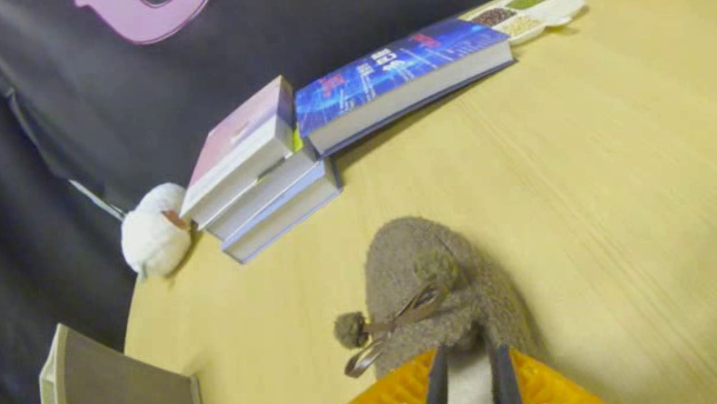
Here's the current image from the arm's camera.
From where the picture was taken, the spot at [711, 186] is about 6 inches away.
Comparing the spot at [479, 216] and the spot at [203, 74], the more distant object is the spot at [203, 74].
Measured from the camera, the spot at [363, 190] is 15 inches away.
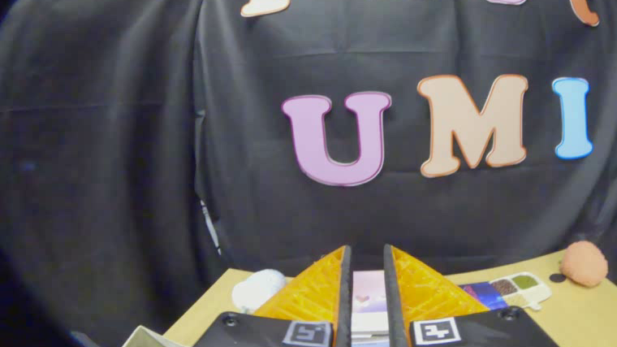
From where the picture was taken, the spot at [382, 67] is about 25 inches away.
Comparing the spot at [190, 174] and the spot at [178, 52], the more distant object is the spot at [190, 174].
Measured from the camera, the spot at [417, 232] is 29 inches away.
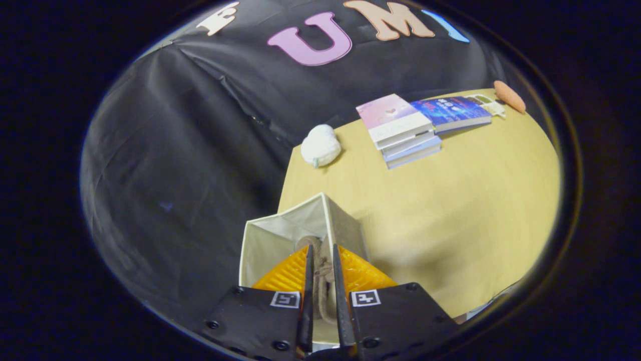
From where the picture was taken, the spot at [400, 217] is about 12 inches away.
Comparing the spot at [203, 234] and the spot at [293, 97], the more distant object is the spot at [293, 97].
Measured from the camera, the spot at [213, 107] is 20 inches away.
